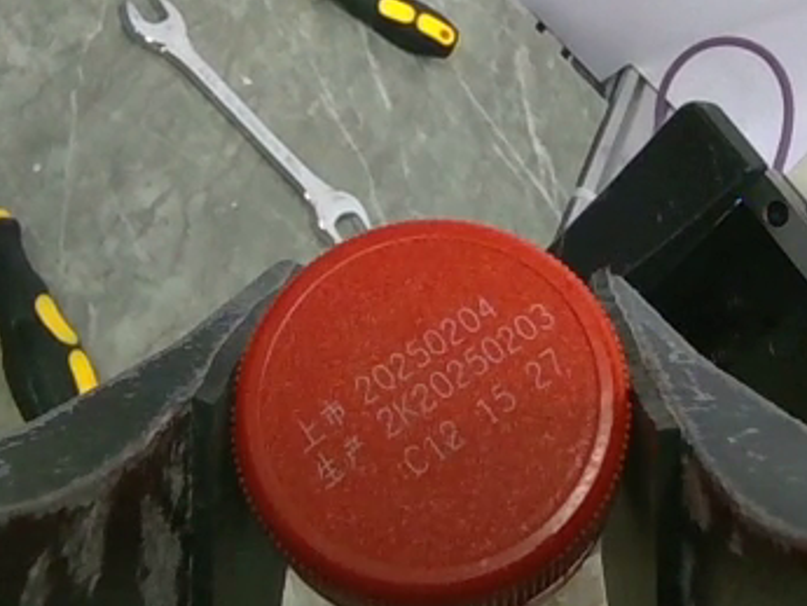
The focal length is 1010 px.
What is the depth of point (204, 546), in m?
0.092
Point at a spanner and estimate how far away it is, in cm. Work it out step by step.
Position in the image: (157, 33)
Edges: (131, 0), (343, 218)
Size in pixels = √((343 - 131)² + (218 - 0)²) = 304 px
Physical size ≈ 15.6 cm
Distance from the camera = focal length × physical size / size in pixels = 1010 × 15.6 / 304 = 51.8 cm
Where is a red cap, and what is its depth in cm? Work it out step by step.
Position in the image: (433, 375)
Edges: (322, 258), (551, 586)
Size in pixels = √((551 - 322)² + (586 - 258)²) = 400 px
Physical size ≈ 4.1 cm
Distance from the camera = focal length × physical size / size in pixels = 1010 × 4.1 / 400 = 10.4 cm
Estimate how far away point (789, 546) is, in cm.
5.1
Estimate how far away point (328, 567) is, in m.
0.093
